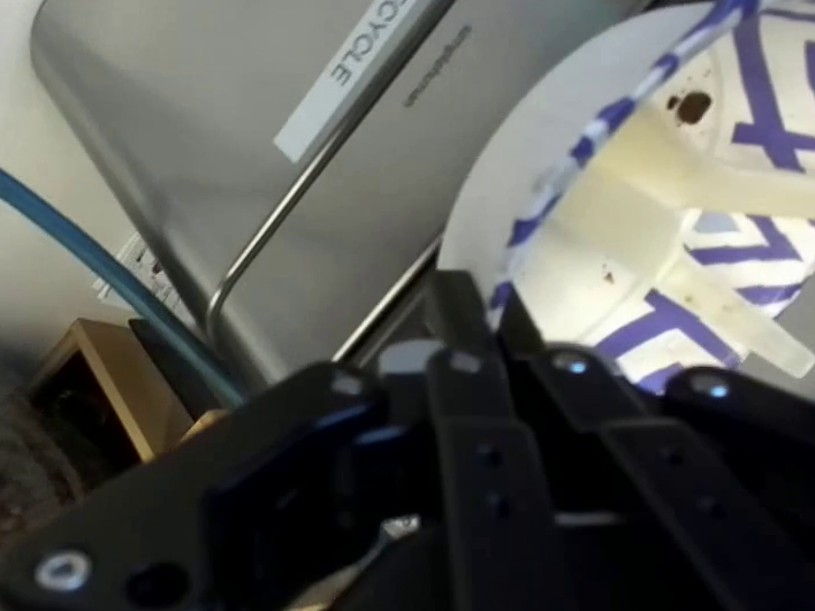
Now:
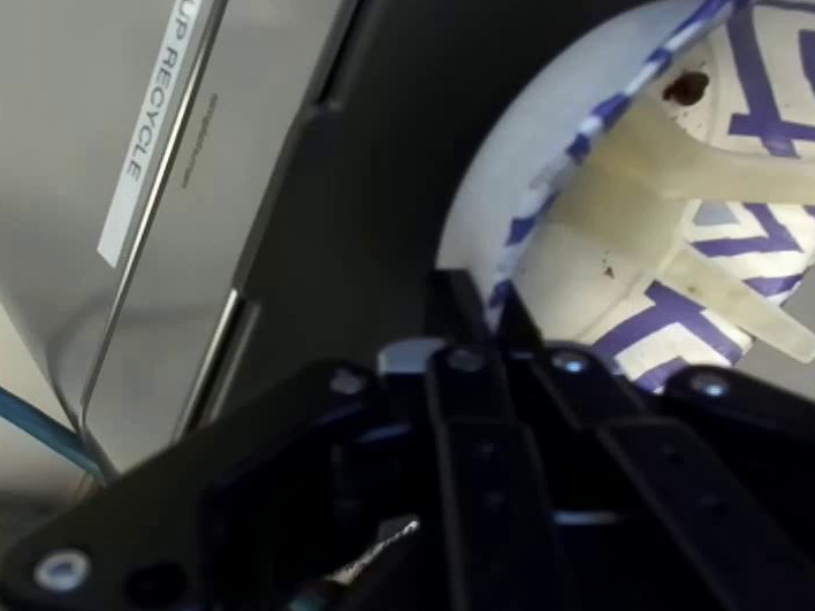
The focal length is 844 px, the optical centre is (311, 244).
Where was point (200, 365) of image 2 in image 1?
[405, 275]
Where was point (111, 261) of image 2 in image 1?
[290, 156]
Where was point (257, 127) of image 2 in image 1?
[523, 70]
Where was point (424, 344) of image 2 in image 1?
on the gripper
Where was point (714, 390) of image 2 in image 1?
on the gripper
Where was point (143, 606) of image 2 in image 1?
on the gripper
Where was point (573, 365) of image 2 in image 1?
on the gripper
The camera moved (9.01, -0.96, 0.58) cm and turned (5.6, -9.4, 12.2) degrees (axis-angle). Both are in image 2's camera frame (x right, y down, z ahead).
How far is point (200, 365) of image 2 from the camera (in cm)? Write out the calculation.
Same point in image 1: (405, 275)
Lens distortion: small
Corrected for the turn = (405, 275) rotated by (-5.6, 9.4, -12.2) degrees = (563, 324)
Parallax in x = 563 - 200 = 363 px
Pixels from centre = 563 - 311 = 252 px
Depth = (focal length * move right - pixels from centre * move ahead) / parallax = (844 * 9.01 - 252 * 0.58) / 363 = (7604.44 - 146.16) / 363 = 7458.28 / 363 = 20.5 cm
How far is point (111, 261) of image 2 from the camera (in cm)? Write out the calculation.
Same point in image 1: (290, 156)
Lens distortion: small
Corrected for the turn = (290, 156) rotated by (-5.6, 9.4, -12.2) degrees = (419, 230)
Parallax in x = 419 - 111 = 308 px
Pixels from centre = 419 - 311 = 108 px
Depth = (focal length * move right - pixels from centre * move ahead) / parallax = (844 * 9.01 - 108 * 0.58) / 308 = (7604.44 - 62.64) / 308 = 7541.8 / 308 = 24.5 cm
